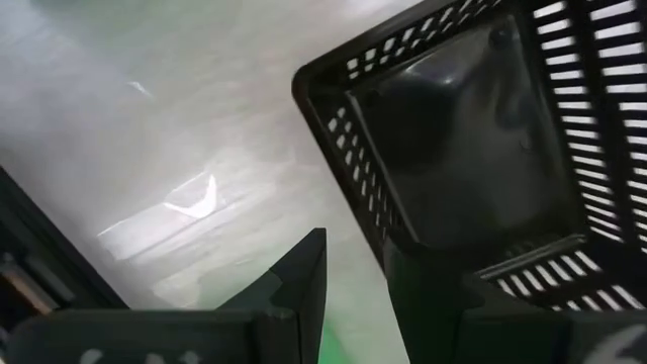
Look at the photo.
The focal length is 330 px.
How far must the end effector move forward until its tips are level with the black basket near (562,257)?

Approximately 68 millimeters

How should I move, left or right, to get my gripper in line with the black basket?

Right

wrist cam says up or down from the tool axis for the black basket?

Down

